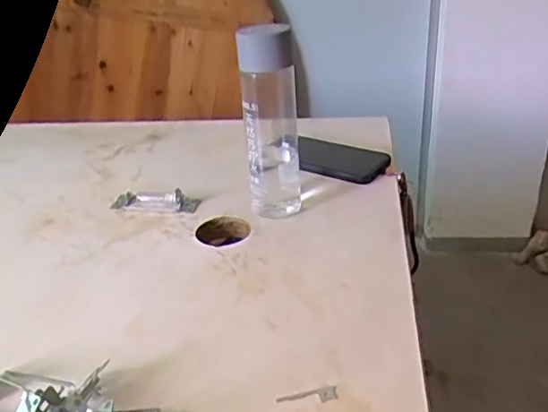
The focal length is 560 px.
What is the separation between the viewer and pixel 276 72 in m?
0.551

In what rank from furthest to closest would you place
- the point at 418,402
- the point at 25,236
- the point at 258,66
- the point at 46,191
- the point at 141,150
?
the point at 141,150 → the point at 46,191 → the point at 25,236 → the point at 258,66 → the point at 418,402

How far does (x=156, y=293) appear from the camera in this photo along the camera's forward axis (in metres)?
0.520

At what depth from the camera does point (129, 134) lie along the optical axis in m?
0.851

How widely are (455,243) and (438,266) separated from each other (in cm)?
11.0

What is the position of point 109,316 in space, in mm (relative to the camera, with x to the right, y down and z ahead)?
(-145, 98, 498)

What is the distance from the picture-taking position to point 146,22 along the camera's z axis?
1432mm

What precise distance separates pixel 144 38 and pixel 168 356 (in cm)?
115.3

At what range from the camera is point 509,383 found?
4.121 feet

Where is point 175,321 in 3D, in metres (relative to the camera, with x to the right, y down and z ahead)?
(-0.085, 0.099, 0.485)

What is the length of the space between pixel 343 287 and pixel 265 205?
15.1cm

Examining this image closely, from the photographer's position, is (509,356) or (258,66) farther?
(509,356)

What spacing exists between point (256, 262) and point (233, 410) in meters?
0.180

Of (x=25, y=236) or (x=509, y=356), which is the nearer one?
(x=25, y=236)

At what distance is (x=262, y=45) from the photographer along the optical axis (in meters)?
0.527

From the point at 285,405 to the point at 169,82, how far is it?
4.053 ft

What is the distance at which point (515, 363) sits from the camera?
4.253 feet

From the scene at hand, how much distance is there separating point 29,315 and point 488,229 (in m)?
1.595

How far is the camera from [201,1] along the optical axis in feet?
4.751

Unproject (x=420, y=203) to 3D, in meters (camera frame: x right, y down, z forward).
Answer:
(0.462, -0.007, 1.778)

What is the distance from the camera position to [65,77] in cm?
148.1

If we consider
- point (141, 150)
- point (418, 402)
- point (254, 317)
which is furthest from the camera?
point (141, 150)

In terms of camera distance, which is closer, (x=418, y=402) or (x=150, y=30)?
(x=418, y=402)
